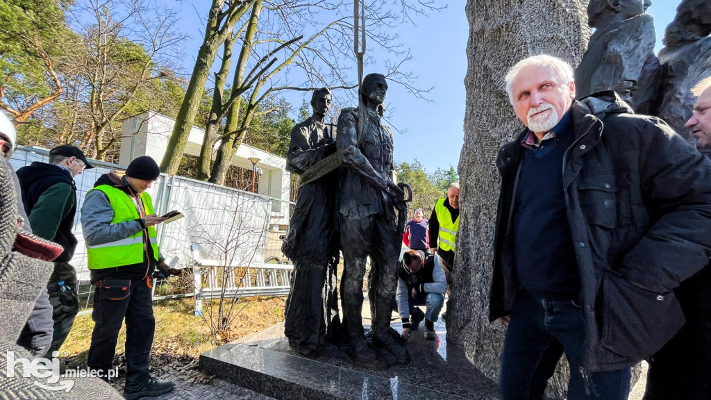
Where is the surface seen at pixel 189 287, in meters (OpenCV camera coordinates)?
(-2.84, 1.49, 5.62)

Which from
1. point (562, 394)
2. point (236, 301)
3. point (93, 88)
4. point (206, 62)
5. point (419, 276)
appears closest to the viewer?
point (562, 394)

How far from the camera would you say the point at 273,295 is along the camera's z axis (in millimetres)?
5934

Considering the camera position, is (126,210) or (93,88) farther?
(93,88)

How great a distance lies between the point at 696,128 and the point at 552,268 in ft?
2.56

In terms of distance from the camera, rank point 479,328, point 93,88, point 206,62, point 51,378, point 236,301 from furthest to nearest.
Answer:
point 93,88
point 206,62
point 236,301
point 479,328
point 51,378

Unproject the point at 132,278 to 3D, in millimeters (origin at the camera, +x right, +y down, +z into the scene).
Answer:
(-1598, 564, 2361)

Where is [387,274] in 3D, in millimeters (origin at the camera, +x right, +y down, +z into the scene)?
(266, 615, 2719)

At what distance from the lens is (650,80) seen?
2625 mm

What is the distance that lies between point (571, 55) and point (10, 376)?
3.47 meters

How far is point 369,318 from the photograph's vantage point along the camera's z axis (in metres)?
4.25

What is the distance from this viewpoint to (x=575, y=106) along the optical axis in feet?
4.21

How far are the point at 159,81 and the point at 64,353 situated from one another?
40.2ft

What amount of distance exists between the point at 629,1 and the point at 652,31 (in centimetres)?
29

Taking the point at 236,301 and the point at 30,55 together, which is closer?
the point at 236,301

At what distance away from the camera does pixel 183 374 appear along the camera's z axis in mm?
2789

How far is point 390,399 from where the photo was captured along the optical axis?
2049mm

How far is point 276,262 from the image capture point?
8.52 metres

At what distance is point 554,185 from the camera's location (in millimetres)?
1300

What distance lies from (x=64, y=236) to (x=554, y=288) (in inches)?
120

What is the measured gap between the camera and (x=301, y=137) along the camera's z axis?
2.95 meters

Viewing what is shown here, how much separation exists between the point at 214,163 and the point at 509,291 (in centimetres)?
954
